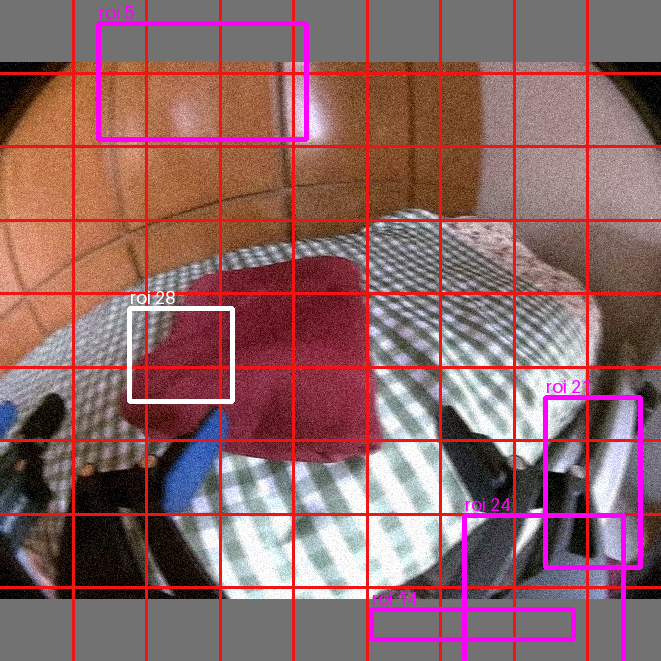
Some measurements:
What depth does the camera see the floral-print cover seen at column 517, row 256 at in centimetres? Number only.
55.2
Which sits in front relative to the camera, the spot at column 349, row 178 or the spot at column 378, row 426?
spot at column 378, row 426
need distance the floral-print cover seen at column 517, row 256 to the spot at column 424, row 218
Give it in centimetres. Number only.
29.6
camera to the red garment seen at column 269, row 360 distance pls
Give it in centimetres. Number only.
18.4
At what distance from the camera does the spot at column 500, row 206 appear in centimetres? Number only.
71.9
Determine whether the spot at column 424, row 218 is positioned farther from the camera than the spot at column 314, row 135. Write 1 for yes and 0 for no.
1
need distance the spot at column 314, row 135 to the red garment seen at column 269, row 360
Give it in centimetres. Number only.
57.5
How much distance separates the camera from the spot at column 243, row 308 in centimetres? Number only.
24.6
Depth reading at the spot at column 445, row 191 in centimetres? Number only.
71.6
